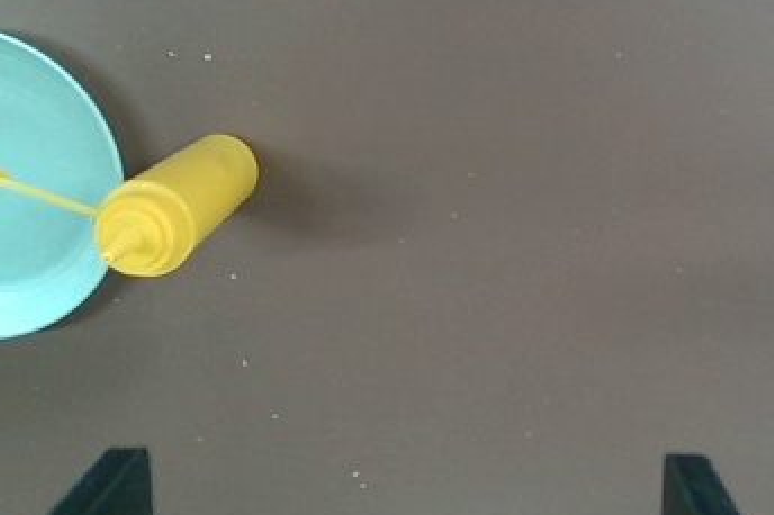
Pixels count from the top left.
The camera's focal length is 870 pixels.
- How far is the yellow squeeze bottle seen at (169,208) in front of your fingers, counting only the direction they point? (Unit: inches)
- 10.0 inches
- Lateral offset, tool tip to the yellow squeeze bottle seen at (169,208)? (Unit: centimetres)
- 13.2 centimetres left
